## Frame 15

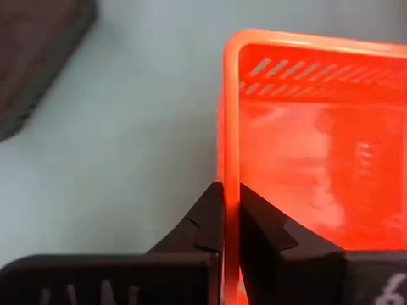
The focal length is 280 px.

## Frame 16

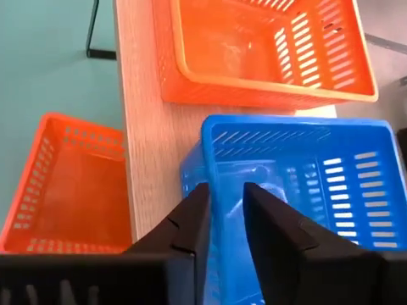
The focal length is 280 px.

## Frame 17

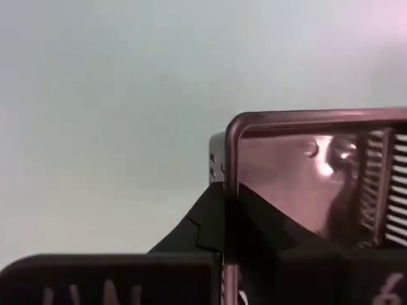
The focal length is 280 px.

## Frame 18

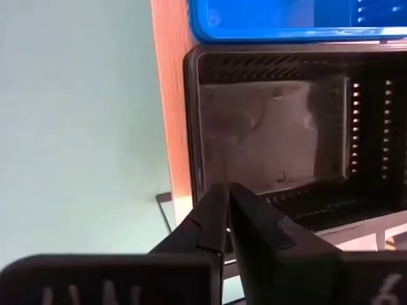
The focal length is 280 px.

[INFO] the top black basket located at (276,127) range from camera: 0.198 m
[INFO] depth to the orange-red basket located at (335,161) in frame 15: 0.170 m
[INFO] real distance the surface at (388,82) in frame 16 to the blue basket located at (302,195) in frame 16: 2.429 m
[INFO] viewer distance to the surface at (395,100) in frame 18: 0.192 m
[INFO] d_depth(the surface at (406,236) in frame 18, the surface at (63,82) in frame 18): 0.204 m
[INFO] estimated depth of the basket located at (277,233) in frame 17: 0.068 m
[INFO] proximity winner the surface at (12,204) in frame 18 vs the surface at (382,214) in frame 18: the surface at (382,214) in frame 18
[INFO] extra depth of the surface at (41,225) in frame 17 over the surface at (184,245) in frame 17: 0.143 m
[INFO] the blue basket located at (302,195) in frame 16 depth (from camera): 0.203 m
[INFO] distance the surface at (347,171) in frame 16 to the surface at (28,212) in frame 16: 0.252 m
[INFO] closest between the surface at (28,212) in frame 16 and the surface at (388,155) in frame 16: the surface at (388,155) in frame 16
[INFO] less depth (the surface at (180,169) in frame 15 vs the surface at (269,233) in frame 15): the surface at (269,233) in frame 15
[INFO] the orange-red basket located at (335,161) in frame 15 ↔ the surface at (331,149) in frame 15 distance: 0.008 m
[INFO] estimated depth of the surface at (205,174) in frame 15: 0.167 m
